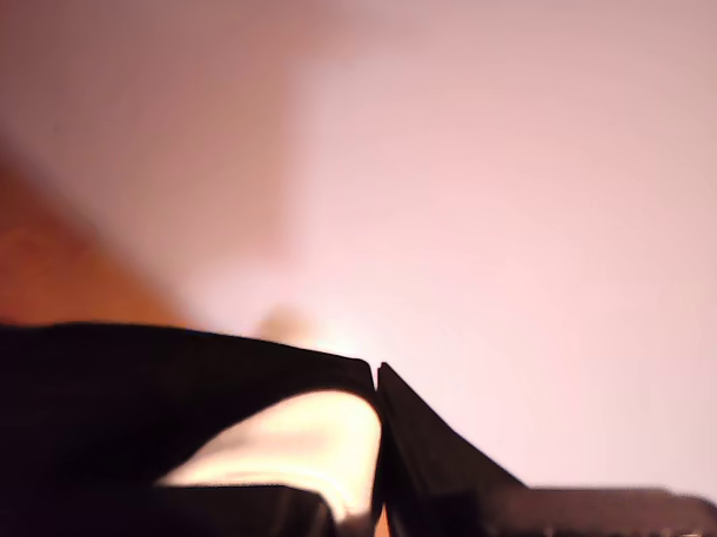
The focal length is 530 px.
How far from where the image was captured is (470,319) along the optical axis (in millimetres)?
520

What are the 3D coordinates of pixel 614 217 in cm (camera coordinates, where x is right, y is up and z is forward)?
(20.4, 4.0, 42.7)

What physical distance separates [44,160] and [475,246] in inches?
21.90

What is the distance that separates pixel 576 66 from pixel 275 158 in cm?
29.5

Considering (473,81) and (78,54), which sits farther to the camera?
(78,54)

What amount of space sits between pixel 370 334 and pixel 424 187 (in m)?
0.18

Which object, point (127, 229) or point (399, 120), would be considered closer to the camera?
point (399, 120)

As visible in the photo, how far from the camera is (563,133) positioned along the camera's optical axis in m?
0.42

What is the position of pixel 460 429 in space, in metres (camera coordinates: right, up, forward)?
(0.109, -0.173, 0.576)

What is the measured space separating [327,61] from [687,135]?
301 mm

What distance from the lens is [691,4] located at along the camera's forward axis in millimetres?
357

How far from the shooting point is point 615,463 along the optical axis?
0.51 m

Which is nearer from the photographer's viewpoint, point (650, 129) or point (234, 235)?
point (650, 129)

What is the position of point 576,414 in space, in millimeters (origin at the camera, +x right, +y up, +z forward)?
(205, -138, 506)

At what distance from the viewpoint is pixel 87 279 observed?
1.999ft

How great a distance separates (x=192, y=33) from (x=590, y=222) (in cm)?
42.7

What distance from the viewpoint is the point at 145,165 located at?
637mm

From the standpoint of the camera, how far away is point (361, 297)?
1.862 ft

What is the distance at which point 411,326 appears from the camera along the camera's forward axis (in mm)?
554

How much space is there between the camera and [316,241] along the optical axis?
568 millimetres

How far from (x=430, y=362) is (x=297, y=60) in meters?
0.33
